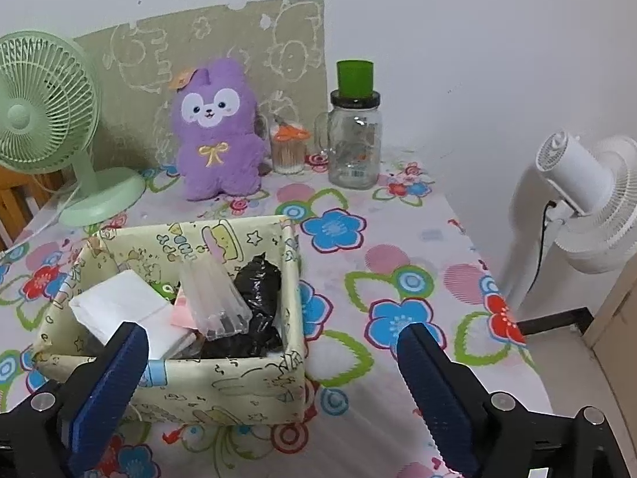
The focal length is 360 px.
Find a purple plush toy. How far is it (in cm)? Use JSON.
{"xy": [221, 152], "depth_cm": 50.3}
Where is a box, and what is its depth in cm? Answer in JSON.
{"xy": [246, 390], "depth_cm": 21.0}
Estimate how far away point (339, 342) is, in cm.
31.2
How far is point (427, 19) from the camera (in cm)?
48.0
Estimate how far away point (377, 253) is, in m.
0.403
